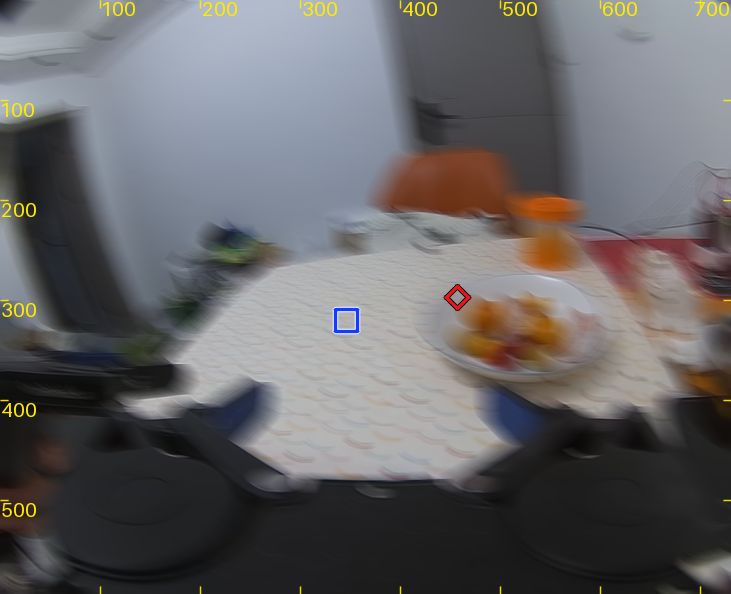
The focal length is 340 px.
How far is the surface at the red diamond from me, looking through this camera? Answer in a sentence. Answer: It's about 0.4m away.
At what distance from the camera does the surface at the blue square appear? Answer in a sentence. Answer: It's 0.5m away.
